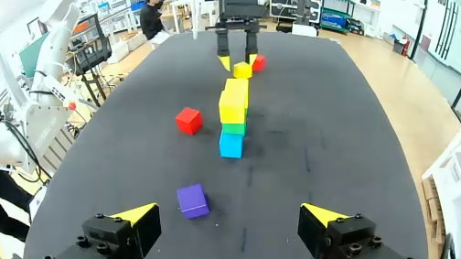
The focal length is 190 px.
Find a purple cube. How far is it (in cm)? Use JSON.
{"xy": [193, 200], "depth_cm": 20.9}
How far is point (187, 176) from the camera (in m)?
0.266
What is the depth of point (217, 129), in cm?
32.3
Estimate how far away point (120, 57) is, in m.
2.513
